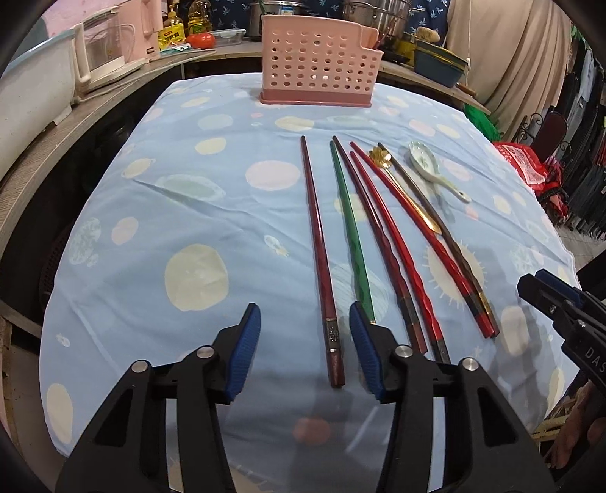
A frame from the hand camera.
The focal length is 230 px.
the pink perforated utensil holder located at (316,64) to the white ceramic spoon located at (428,162) dist:
0.209 metres
the point at (130,131)/the pink perforated utensil holder located at (316,64) farther from lens:
the point at (130,131)
depth of the point at (362,245):
0.166 metres
camera-nearest of the white ceramic spoon located at (428,162) and the blue dotted tablecloth located at (212,197):
the blue dotted tablecloth
farther from lens, the gold flower spoon located at (376,155) or the point at (170,339):
the gold flower spoon located at (376,155)
further back: the point at (452,174) or the point at (379,76):
the point at (379,76)
the point at (497,201) z-depth:
0.229 metres
depth to the point at (176,142):
0.228 metres
